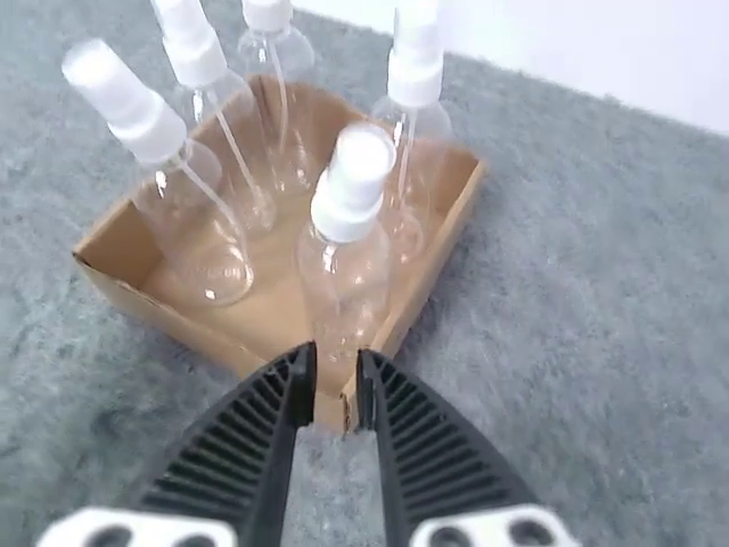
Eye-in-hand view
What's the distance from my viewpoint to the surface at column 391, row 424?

Approximately 10.4 centimeters.

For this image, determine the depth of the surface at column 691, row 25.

Approximately 32.2 centimeters.

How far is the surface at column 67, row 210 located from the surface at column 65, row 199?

Approximately 1.0 centimeters.

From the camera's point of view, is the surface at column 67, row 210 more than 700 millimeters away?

No.

